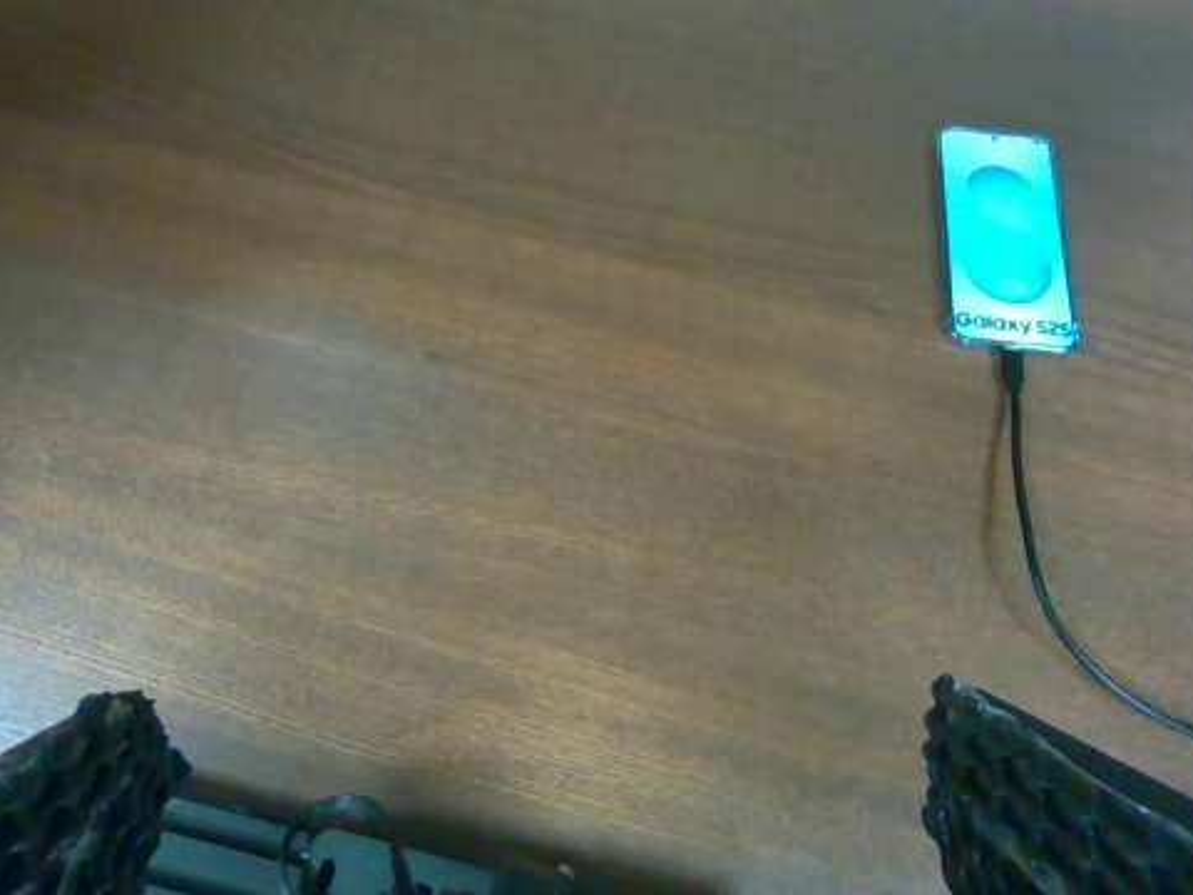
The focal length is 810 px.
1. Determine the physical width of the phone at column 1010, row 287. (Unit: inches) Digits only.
2.7
